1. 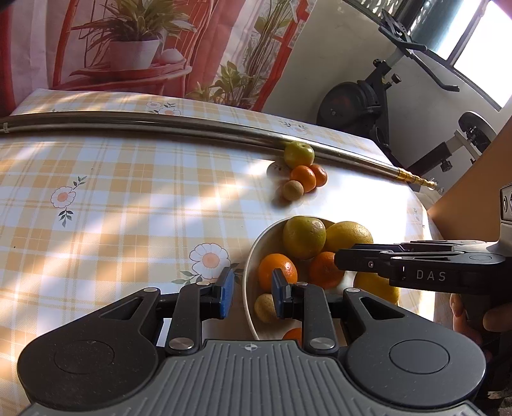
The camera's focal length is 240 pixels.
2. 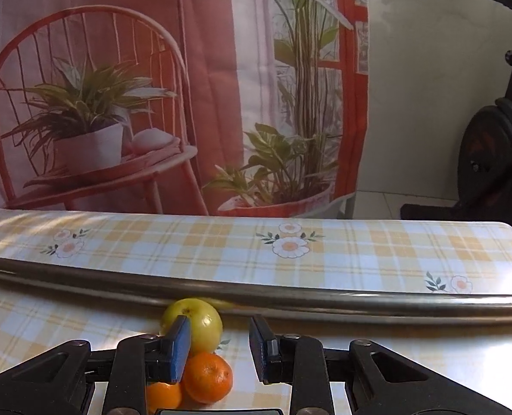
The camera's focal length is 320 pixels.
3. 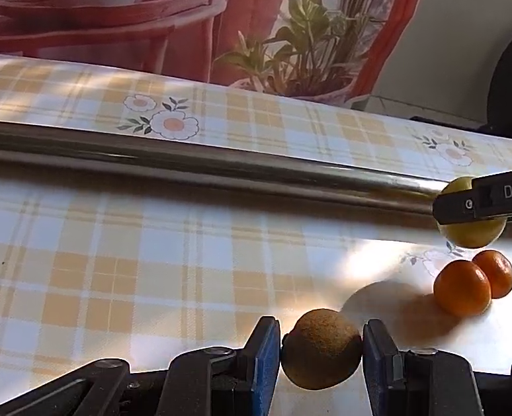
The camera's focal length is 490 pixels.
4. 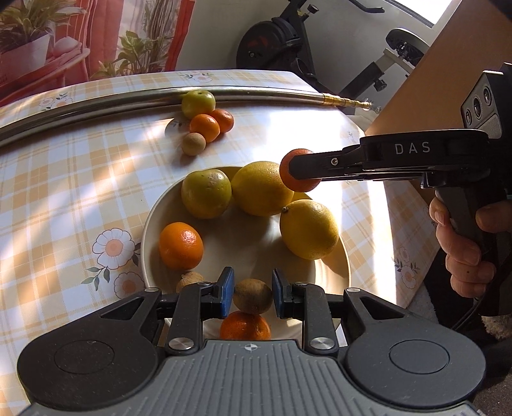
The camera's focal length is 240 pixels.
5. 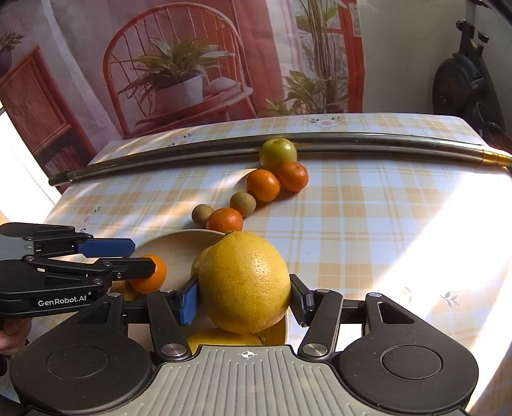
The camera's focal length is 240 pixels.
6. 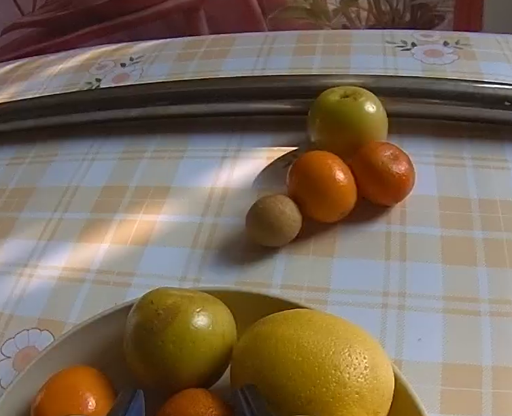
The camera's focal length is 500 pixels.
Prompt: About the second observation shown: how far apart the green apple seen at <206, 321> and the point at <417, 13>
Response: 50.3 inches

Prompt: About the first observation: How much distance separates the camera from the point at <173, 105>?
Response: 15.1 inches

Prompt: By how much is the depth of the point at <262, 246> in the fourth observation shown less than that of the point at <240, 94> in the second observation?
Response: 17.4 inches

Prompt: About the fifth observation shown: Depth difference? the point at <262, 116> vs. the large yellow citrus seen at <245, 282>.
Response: 25.8 inches

